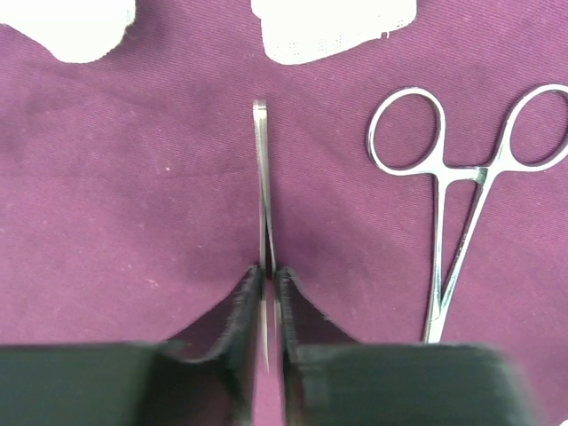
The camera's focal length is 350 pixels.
what is distance of point (188, 266) to the camera The depth is 14.8 centimeters.
Pick the farther one: point (435, 90) or point (464, 252). That would be point (464, 252).
What distance is there between point (188, 266) and point (357, 151)? Roughly 8.4 centimeters.
How far is point (98, 47) from where the picture was taken? Roughly 10.0 centimeters from the viewpoint.
Point (240, 351) or point (301, 213): which one is farther away from the camera? Point (301, 213) lies farther out.
Along the viewing direction, how far away is point (357, 151)? Approximately 12.7 centimeters.
